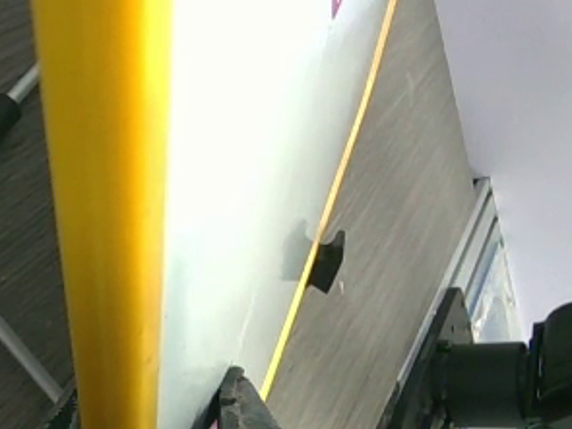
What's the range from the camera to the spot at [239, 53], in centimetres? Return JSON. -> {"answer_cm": 8.9}
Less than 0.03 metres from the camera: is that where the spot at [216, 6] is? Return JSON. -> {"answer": false}
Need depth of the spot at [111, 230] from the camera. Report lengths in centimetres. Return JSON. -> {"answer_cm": 6.1}
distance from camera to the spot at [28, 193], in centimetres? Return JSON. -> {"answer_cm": 23.8}
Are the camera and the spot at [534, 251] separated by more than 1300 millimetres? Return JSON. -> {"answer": false}
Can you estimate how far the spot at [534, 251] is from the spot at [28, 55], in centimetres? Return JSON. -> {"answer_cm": 70.1}
